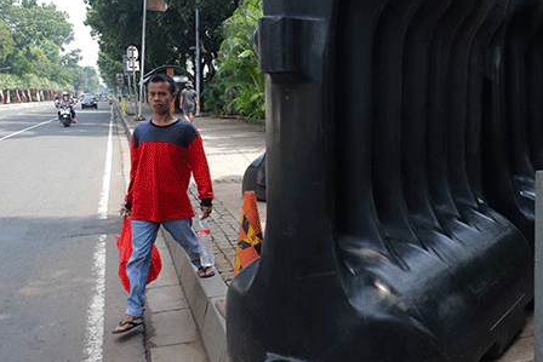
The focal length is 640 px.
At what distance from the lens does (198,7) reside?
79.9 feet

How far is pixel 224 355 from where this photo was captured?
11.7 feet

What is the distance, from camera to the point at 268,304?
2.99 metres

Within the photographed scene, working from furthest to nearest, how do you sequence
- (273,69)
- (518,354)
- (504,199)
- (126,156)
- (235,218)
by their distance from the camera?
(126,156) → (235,218) → (504,199) → (518,354) → (273,69)

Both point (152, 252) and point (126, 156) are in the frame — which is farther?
point (126, 156)

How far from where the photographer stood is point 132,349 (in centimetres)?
429

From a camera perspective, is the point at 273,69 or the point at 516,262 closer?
the point at 273,69

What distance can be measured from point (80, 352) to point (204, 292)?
2.83 feet

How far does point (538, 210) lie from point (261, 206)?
5189mm

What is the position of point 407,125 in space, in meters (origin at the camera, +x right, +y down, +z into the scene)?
(0.75, -0.31, 3.45)

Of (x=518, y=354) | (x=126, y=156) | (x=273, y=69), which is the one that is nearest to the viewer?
(x=273, y=69)

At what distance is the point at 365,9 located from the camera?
9.71 feet

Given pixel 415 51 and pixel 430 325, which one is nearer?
pixel 430 325

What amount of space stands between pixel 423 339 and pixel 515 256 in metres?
1.35

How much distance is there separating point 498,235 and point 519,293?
0.36 meters

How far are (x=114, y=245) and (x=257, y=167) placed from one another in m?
1.78

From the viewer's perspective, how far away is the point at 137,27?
36.5 metres

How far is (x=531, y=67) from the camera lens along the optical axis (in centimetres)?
492

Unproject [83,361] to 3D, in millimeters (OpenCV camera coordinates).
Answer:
(-1160, 1116, 4121)

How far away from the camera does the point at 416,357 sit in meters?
2.74

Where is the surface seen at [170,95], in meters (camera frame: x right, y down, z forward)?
(-0.70, -0.60, 4.47)

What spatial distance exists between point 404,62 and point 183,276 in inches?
116

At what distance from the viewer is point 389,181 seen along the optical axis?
327 centimetres
